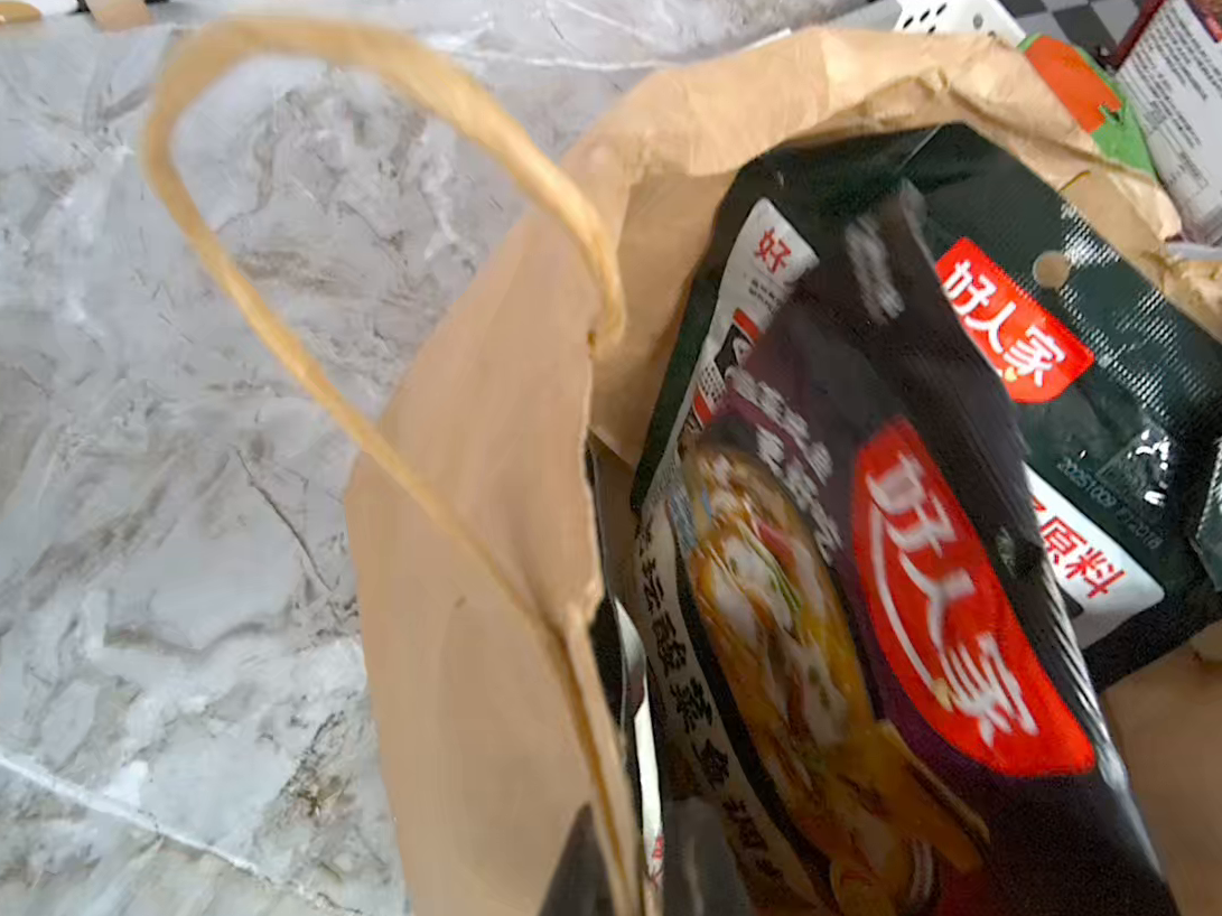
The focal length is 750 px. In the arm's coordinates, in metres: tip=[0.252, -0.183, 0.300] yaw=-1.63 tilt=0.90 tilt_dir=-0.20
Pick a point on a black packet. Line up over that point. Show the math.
Black packet: at (886, 720)
Where the gripper would land: (655, 841)
Gap right in the image: about 0.066 m
Gap up in the image: about 0.018 m
Image right, in the arm's axes = (cos(yaw), sin(yaw)) = (cos(-1.63), sin(-1.63)) = (-0.059, -0.998)
Image up, in the arm's axes = (-sin(yaw), cos(yaw)) = (0.998, -0.059)
Move = gap right * image right + gap up * image up = 0.066 * (-0.059, -0.998) + 0.018 * (0.998, -0.059) = (0.014, -0.067) m
New position = tip + move = (0.252, -0.183) + (0.014, -0.067) = (0.266, -0.250) m
Length of the move = sqrt(0.014^2 + (-0.067)^2) = 0.068 m
Already lined up (within 0.02 m)? 0.068 >= 0.02, so no
